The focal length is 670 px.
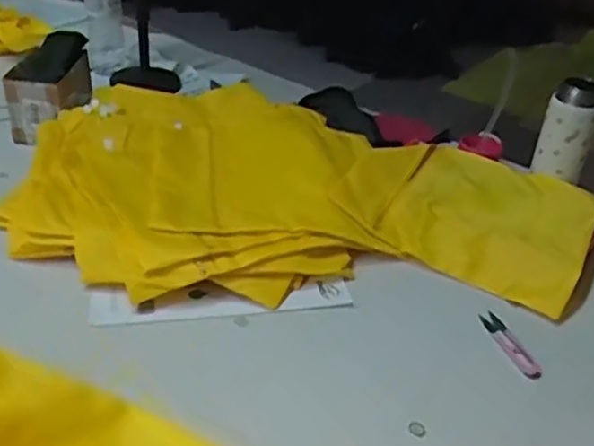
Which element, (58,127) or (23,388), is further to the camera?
(58,127)

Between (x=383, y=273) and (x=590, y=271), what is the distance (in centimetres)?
28.1

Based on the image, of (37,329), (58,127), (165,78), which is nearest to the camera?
(37,329)

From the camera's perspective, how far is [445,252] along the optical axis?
846mm

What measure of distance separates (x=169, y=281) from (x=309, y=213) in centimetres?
20.4

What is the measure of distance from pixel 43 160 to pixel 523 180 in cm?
66.8

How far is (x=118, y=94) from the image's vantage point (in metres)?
1.009

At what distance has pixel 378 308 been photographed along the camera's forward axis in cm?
76.9

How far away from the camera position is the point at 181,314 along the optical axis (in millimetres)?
743

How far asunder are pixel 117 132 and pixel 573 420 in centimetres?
71.4

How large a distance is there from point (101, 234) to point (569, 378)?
57.4 cm

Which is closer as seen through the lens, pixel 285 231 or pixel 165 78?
pixel 285 231

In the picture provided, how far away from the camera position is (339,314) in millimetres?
763

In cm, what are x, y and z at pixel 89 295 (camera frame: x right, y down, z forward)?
(-23.2, 8.1, 75.6)

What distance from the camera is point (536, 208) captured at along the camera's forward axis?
2.874ft

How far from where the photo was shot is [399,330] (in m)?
0.762

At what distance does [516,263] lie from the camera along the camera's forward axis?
0.811m

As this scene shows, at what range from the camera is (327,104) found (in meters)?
1.169

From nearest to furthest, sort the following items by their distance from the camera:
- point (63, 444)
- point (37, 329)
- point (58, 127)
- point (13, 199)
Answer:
point (63, 444), point (37, 329), point (13, 199), point (58, 127)

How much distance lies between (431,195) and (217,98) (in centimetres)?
36.0

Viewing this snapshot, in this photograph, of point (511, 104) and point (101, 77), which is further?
point (101, 77)

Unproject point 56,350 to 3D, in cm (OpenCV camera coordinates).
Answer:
(-26.1, 13.8, 73.6)

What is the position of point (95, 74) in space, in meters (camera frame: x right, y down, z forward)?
(-0.371, -0.275, 1.241)
